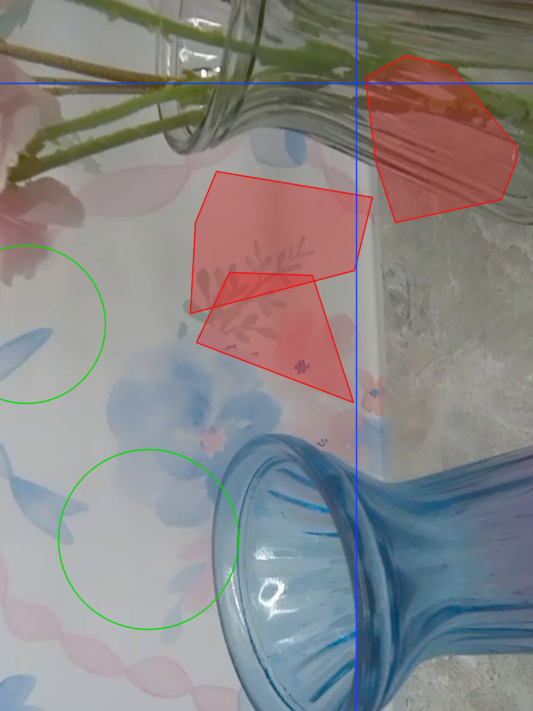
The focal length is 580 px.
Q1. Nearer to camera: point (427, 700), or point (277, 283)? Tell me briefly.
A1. Point (427, 700) is nearer.

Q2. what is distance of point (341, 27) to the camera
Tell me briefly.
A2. It's 10.7 inches away.

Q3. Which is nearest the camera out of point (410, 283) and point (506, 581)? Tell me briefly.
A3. Point (506, 581), I think.

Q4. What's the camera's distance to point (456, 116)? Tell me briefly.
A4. It's 11.7 inches away.

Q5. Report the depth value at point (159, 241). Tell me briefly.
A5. Approximately 19.2 inches.

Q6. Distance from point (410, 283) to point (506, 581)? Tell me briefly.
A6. 13.1 inches

